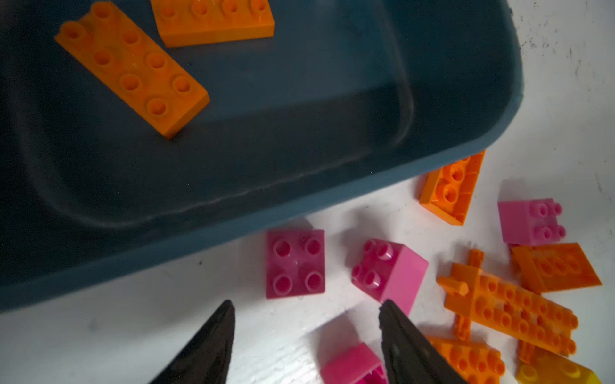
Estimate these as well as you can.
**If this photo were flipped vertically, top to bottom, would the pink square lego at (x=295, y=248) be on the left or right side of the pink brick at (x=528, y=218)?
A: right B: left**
B: left

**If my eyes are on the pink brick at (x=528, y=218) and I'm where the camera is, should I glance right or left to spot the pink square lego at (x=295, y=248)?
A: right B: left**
B: left

